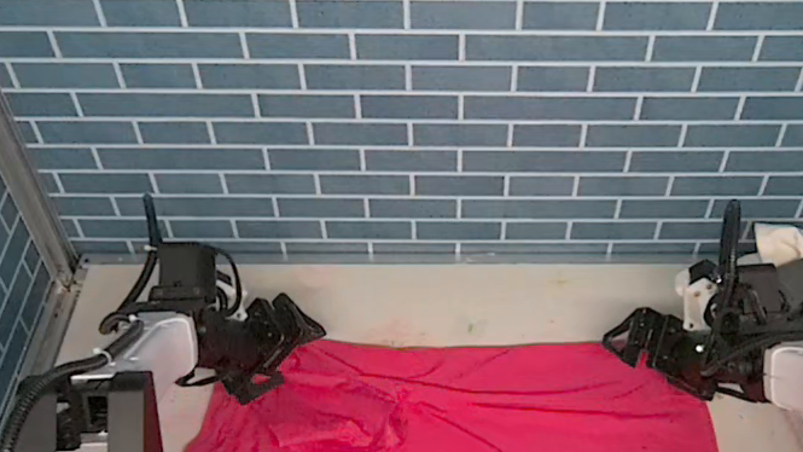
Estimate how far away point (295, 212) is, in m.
1.214
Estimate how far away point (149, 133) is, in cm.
111.1
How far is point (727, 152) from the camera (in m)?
1.141
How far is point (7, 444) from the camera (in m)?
0.548
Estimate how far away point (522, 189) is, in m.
1.180
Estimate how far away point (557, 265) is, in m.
1.232
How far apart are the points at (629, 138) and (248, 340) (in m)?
0.531
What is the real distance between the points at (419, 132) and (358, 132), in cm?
7.7
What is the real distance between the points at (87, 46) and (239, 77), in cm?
17.2
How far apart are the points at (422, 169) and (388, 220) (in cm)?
9.9
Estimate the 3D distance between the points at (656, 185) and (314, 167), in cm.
45.0
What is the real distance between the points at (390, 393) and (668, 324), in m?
0.335
